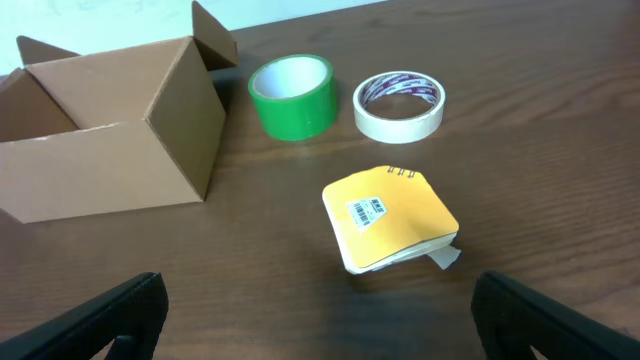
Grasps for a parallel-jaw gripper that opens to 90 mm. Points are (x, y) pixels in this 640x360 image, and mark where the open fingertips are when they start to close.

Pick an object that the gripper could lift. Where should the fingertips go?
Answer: [[413, 104], [447, 93]]

